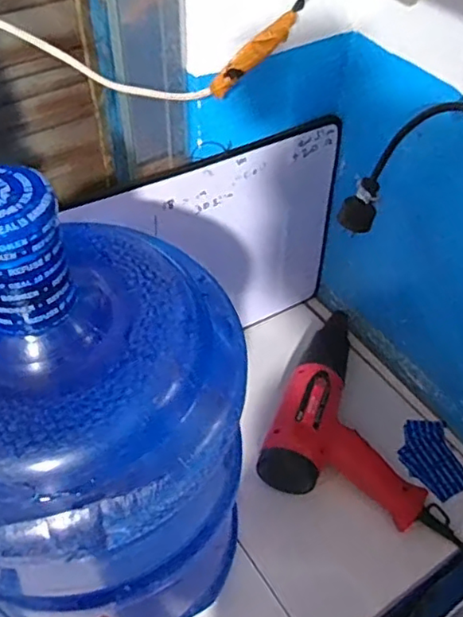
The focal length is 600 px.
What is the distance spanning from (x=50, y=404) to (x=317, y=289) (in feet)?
2.005

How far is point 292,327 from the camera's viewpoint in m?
0.879

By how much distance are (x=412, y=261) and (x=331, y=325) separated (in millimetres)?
153

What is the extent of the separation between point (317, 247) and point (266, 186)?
15.8 cm

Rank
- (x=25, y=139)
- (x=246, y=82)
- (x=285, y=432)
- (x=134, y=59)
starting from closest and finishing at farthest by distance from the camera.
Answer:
(x=134, y=59) < (x=246, y=82) < (x=285, y=432) < (x=25, y=139)

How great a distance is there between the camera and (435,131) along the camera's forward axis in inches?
22.86

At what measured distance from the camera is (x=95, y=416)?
0.326 metres

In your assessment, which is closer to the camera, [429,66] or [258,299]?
[429,66]

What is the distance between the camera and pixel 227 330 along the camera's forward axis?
406mm

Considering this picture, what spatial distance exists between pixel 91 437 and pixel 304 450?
1.270ft

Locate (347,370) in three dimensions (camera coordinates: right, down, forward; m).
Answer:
(0.156, 0.084, 0.799)

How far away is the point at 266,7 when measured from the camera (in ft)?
1.933

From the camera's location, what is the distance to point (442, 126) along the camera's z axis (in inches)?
22.30

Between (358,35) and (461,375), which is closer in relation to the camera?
(358,35)

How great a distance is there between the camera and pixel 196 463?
347 millimetres

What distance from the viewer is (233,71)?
494 mm

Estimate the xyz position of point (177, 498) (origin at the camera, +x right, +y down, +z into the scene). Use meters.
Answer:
(-0.031, 0.111, 0.344)

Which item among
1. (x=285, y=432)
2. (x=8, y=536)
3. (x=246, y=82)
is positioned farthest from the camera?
(x=285, y=432)

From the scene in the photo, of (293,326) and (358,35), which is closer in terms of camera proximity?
(358,35)

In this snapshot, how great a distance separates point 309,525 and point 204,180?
402 mm

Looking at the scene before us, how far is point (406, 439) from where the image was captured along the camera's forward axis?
0.754 meters

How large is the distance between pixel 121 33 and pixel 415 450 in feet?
1.882

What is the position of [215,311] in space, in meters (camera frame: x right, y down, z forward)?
(-0.011, 0.002, 0.411)
